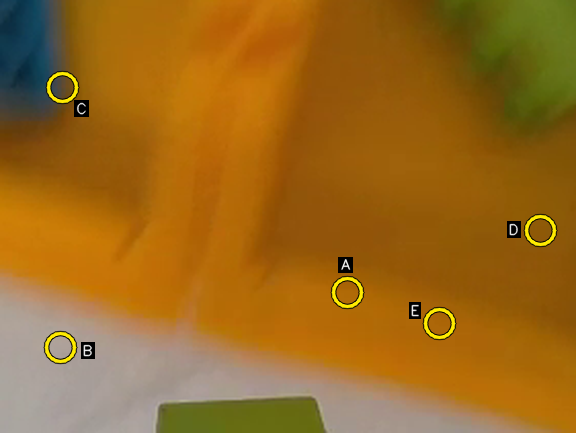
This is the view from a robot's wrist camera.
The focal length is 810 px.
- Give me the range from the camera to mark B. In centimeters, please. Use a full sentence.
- The estimated depth of mark B from the camera is 21.3cm.
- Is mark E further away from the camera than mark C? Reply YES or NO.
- NO
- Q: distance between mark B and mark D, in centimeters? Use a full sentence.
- The distance separating mark B and mark D is roughly 13.3cm.
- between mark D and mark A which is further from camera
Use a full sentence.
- Seen from the camera, of mark D and mark A the further one is mark D.
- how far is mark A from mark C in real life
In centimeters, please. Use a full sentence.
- Mark C and mark A are 9.5cm apart.
